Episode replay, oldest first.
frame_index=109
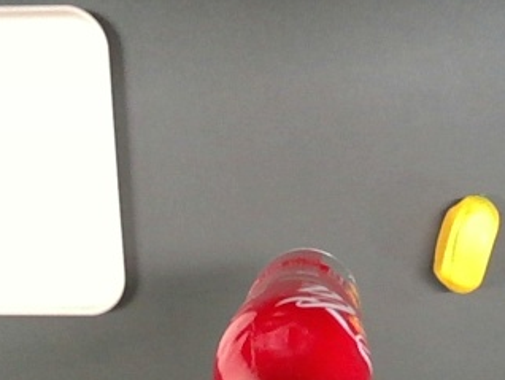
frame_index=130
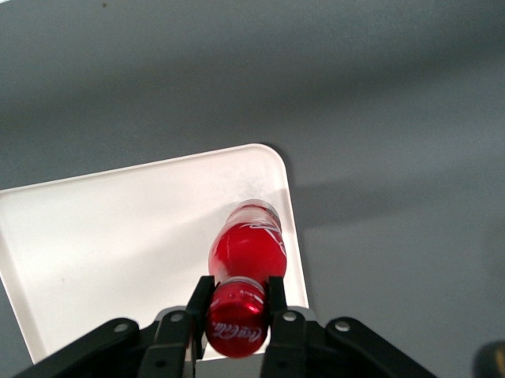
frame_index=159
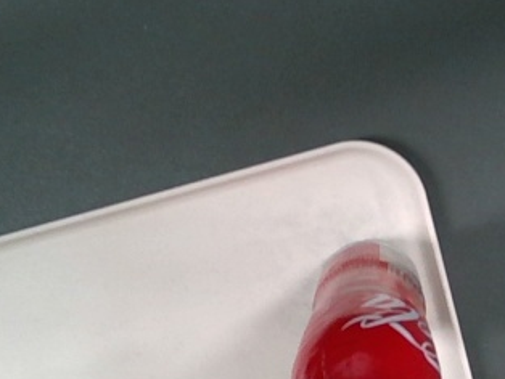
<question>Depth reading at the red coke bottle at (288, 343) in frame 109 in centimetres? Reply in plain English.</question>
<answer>17.2 cm or so.</answer>
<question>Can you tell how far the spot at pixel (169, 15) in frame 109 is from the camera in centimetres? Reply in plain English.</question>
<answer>Somewhere near 52.4 cm.</answer>
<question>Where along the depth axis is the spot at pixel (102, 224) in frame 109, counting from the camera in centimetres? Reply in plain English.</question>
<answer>55.4 cm, roughly.</answer>
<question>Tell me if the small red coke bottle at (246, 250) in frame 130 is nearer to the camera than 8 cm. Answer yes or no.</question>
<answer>No.</answer>
